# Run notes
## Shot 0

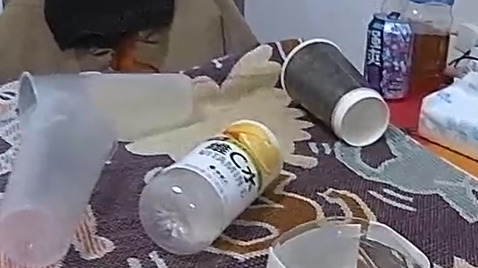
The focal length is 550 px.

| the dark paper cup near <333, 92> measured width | 74 mm |
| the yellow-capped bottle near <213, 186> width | 59 mm |
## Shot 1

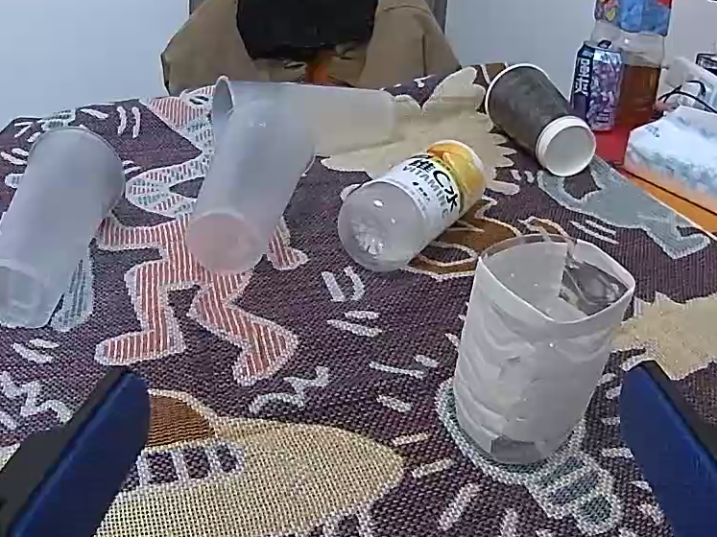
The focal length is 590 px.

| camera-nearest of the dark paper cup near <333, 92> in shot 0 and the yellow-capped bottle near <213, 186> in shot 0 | the yellow-capped bottle |
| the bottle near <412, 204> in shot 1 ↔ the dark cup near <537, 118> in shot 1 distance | 252 mm |
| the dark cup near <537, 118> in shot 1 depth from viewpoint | 595 mm |
